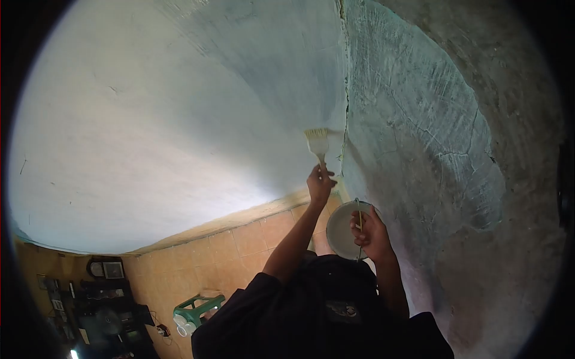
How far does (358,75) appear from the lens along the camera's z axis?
324 mm

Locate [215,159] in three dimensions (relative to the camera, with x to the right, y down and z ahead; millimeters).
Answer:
(-240, -84, 553)

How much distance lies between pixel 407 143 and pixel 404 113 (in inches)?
2.21

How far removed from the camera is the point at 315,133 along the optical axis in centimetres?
57.4

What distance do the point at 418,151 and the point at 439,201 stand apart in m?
0.09

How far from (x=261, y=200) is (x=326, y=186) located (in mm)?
684

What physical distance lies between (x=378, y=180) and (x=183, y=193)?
28.36 inches

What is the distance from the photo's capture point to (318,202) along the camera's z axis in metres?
0.53

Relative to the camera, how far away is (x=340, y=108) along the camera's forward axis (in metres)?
0.49

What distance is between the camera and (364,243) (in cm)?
40.6

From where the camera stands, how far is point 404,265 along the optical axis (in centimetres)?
44.7

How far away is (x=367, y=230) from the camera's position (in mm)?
415

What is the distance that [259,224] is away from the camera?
1631 mm

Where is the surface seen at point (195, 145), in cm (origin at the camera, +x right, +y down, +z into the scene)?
(-26.5, -11.1, 45.5)

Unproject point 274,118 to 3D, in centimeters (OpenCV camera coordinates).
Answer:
(-4.3, -17.8, 46.6)

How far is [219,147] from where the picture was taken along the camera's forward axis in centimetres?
50.2

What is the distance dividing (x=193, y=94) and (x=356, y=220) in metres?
0.47
